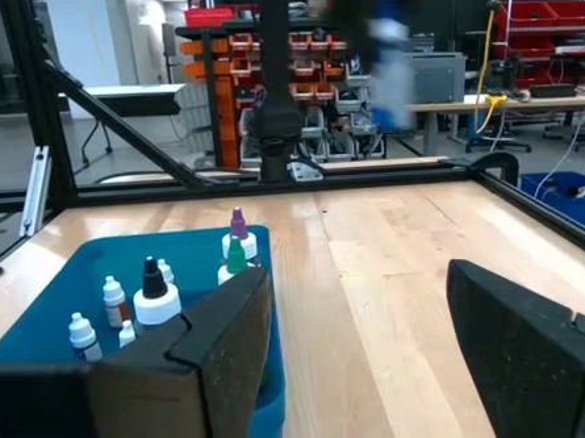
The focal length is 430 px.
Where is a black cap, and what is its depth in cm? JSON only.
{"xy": [155, 291], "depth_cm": 26.2}
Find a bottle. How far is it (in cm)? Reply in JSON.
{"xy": [83, 334], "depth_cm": 33.1}
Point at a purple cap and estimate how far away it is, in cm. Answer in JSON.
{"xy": [237, 220], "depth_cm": 33.8}
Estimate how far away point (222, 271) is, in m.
0.297
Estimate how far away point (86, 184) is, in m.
0.773
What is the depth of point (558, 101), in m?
2.281
